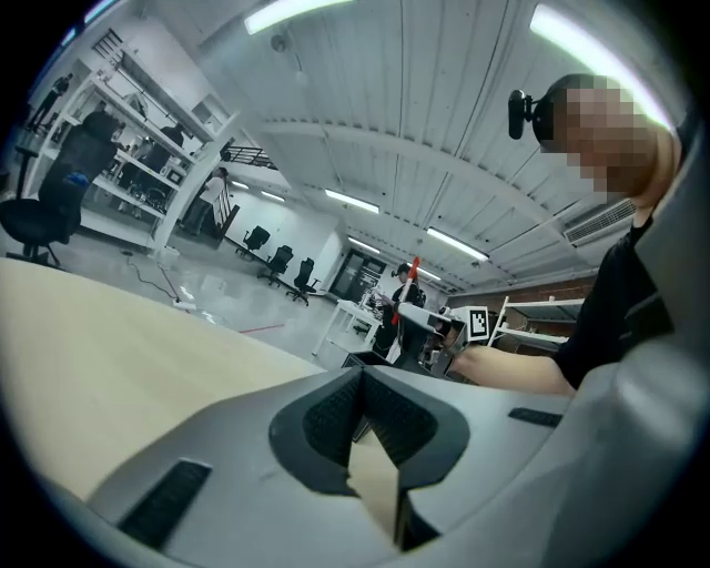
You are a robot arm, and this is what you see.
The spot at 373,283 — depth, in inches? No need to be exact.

Looks like 196 inches.

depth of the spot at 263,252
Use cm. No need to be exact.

Close to 463 centimetres.

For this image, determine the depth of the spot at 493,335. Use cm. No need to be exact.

It's about 221 centimetres away.

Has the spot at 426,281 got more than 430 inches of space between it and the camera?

No.

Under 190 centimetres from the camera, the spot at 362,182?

No.

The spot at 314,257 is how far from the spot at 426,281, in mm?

roughly 3478 millimetres

